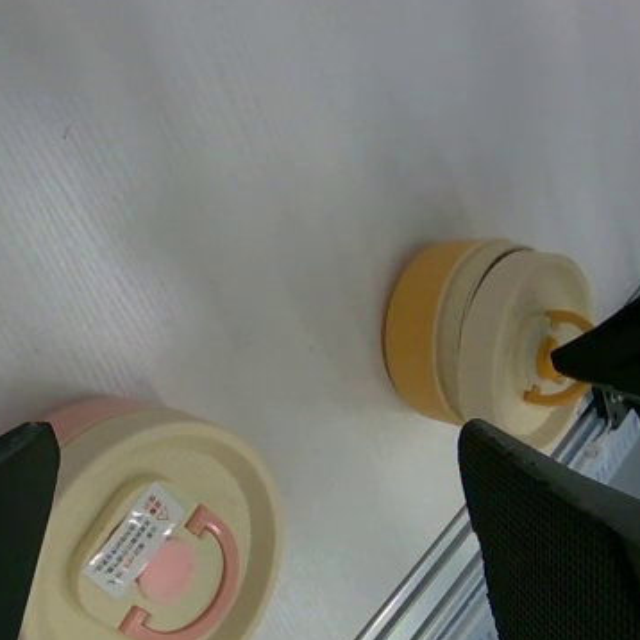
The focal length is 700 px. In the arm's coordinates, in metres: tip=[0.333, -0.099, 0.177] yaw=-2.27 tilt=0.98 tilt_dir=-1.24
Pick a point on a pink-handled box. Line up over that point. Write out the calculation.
Pink-handled box: at (151, 583)
Spot straight below the gripper: (4, 373)
Offset right in the picture ≈ 0.032 m
Offset up in the picture ≈ -0.075 m
Picture right, in the arm's axes = (cos(yaw), sin(yaw)) = (cos(-2.27), sin(-2.27)) = (-0.644, -0.765)
Picture up, in the arm's axes = (-sin(yaw), cos(yaw)) = (0.765, -0.644)
Move = offset right · picture right + offset up · picture up = 0.032 · (-0.644, -0.765) + (-0.075) · (0.765, -0.644) = (-0.078, 0.024) m
New position = tip + move = (0.333, -0.099) + (-0.078, 0.024) = (0.255, -0.075) m
Distance to move = √((-0.078)² + 0.024²) = 0.082 m
Already lined up (within 0.02 m)? 0.082 ≥ 0.02, so no
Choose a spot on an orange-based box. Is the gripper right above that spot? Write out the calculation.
Orange-based box: at (471, 340)
Spot straight below the gripper: (4, 373)
Offset right in the picture ≈ 0.227 m
Offset up in the picture ≈ 0.007 m
Picture right, in the arm's axes = (cos(yaw), sin(yaw)) = (cos(-2.27), sin(-2.27)) = (-0.644, -0.765)
Picture up, in the arm's axes = (-sin(yaw), cos(yaw)) = (0.765, -0.644)
Move = offset right · picture right + offset up · picture up = 0.227 · (-0.644, -0.765) + 0.007 · (0.765, -0.644) = (-0.141, -0.178) m
New position = tip + move = (0.333, -0.099) + (-0.141, -0.178) = (0.192, -0.277) m
Distance to move = √((-0.141)² + (-0.178)²) = 0.227 m
Lined up (within 0.02 m)? 0.227 ≥ 0.02, so no
